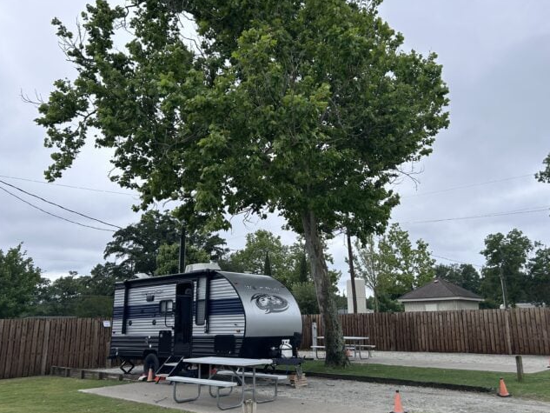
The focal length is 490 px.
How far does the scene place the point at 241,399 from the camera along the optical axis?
36.8 ft

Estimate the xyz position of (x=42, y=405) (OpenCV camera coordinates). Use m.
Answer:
(-5.12, 4.37, 11.05)

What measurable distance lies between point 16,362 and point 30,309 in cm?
3006

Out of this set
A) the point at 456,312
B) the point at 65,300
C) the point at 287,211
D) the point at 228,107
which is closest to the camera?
the point at 228,107

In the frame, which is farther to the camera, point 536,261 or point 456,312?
point 536,261

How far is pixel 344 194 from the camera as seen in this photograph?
15.4 m

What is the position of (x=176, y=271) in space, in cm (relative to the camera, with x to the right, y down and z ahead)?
(-739, 489, 3724)

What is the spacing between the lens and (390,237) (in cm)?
4422

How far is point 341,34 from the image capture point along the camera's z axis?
13127 mm

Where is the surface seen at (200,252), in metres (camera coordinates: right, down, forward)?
(-6.14, 3.77, 40.55)

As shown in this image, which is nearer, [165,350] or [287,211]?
[165,350]

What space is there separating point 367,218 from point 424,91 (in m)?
4.62

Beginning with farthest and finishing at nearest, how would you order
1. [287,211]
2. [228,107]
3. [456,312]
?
1. [456,312]
2. [287,211]
3. [228,107]

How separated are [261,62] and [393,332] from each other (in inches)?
730

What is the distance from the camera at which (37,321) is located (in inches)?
747

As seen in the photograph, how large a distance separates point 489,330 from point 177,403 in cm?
1702

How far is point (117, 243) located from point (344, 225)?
1865 inches

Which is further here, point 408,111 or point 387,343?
point 387,343

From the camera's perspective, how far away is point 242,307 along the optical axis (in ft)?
42.3

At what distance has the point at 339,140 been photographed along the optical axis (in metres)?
15.0

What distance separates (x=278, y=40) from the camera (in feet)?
44.7

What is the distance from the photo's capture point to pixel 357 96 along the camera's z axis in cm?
1470

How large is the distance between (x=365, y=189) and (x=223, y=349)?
6773mm
